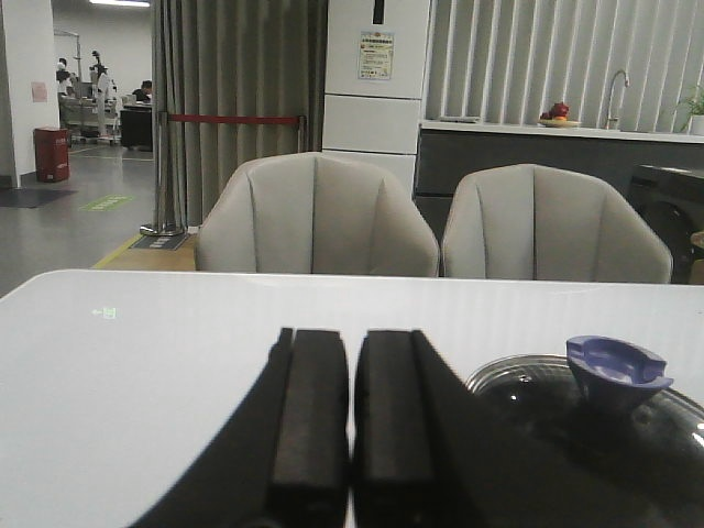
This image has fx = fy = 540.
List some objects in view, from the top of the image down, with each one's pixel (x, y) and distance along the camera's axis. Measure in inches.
beige chair: [305, 212]; 46.4 in
beige chair: [517, 221]; 47.8 in

